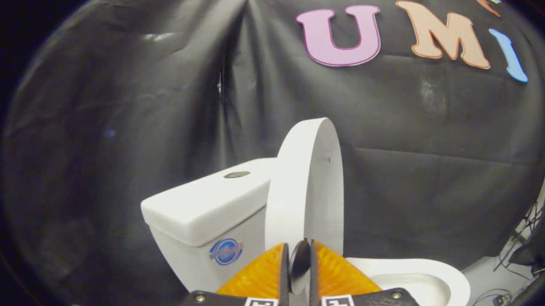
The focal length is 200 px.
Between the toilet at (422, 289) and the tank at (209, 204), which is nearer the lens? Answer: the tank
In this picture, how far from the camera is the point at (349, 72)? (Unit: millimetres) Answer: 625 mm
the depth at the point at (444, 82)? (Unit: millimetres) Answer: 451 mm
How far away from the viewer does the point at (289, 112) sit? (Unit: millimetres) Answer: 742 mm
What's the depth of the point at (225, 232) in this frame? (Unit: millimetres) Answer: 200 mm
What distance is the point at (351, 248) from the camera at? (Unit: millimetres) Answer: 689 mm
